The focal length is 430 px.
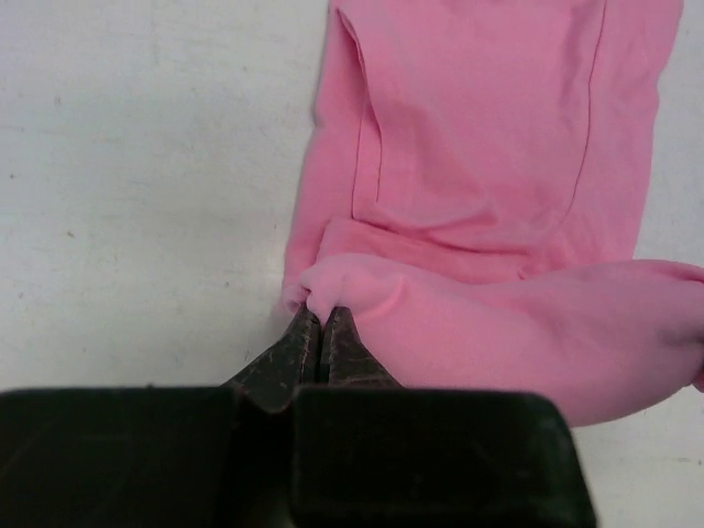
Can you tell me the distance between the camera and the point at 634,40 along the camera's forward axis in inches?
12.31

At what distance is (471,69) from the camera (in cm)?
29.4

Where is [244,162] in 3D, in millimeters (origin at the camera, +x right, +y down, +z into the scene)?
(-62, -66, 269)

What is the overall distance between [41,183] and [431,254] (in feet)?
0.770

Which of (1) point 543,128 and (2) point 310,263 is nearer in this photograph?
(2) point 310,263

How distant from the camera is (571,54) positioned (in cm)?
30.8

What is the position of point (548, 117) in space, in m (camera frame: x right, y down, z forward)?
(0.142, -0.104, 0.297)

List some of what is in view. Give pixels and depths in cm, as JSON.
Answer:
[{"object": "shirt", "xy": [484, 166], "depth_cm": 27.6}]

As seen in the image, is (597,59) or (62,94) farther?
(597,59)

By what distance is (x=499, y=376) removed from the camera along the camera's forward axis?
0.542ft

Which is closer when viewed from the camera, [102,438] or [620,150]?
[102,438]

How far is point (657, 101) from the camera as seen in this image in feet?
1.019

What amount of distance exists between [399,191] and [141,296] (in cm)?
16.7

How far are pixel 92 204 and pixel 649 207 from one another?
372 millimetres

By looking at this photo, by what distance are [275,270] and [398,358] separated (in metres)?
0.130

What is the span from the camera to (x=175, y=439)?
3.2cm

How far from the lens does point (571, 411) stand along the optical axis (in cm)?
17.2

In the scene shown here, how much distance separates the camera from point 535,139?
29.1cm
